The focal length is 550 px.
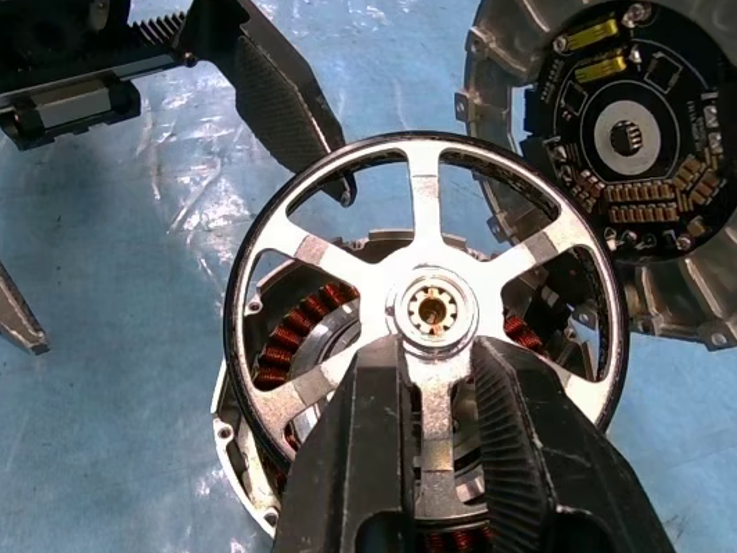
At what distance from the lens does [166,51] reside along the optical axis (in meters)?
0.17

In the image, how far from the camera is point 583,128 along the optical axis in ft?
0.39

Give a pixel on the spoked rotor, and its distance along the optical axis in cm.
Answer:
[427,308], 10.0 cm

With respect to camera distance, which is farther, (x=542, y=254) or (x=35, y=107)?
(x=35, y=107)

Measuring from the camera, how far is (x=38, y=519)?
0.14 metres

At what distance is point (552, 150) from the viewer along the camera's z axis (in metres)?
0.13

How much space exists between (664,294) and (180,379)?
13.1 centimetres

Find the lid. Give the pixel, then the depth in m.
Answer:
(633, 142), 0.109 m

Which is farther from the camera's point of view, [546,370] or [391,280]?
[391,280]

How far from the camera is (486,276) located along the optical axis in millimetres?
100

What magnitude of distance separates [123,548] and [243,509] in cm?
3.0

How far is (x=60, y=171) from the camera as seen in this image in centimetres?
21.7

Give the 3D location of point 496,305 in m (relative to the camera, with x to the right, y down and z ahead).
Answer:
(0.023, 0.005, 0.099)

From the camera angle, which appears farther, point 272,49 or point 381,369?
point 272,49

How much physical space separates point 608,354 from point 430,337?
33mm

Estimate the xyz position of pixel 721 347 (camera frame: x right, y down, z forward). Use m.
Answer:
(0.068, 0.014, 0.103)

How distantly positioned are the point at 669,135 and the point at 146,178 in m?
0.18

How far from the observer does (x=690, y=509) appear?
143mm

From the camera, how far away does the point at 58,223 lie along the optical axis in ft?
0.65
